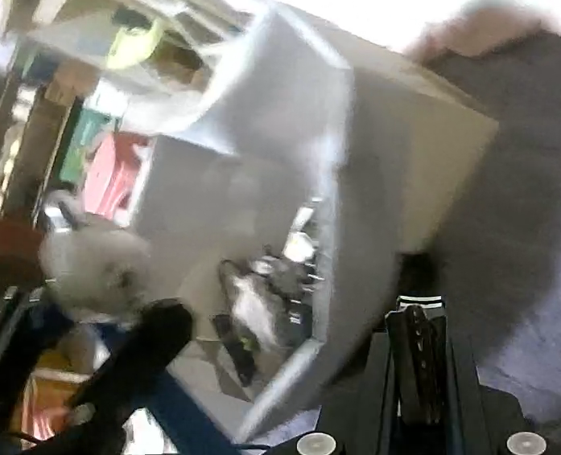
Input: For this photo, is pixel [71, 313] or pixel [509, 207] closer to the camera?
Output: pixel [71, 313]
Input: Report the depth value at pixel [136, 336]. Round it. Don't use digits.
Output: seventeen centimetres
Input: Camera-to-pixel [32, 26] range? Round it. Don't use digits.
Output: one hundred thirty-five centimetres
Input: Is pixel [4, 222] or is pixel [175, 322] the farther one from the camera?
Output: pixel [4, 222]
